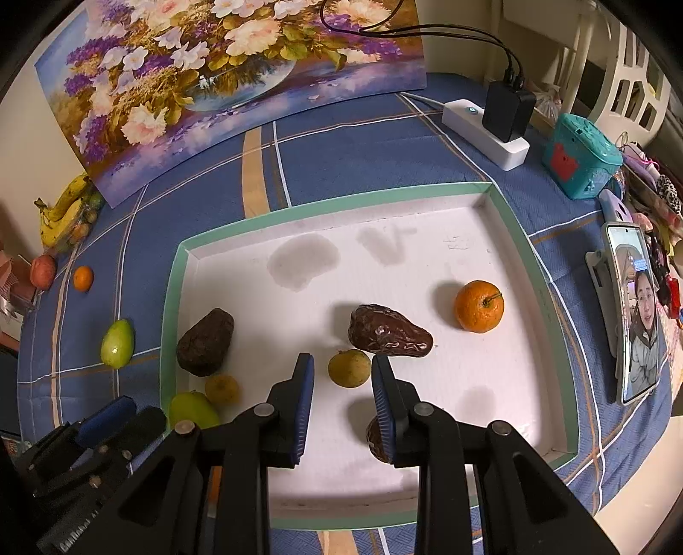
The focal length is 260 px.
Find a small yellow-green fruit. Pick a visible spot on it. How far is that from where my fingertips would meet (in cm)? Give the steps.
Where the fingertips would meet: at (342, 365), depth ≈ 12.9 cm
Small yellow-green fruit: at (349, 368), depth ≈ 15.3 cm
Forward = object depth - fingertip depth = 15.3 - 12.9 = 2.4 cm
Right of the fingertips ≈ 0.5 cm
Down from the fingertips ≈ 0.9 cm
Total distance = sqrt(forward^2 + right^2 + down^2) = sqrt(2.4^2 + 0.5^2 + 0.9^2) = 2.6 cm
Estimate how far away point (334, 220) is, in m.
0.21
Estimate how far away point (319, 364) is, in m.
0.18
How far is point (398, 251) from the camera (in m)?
0.20
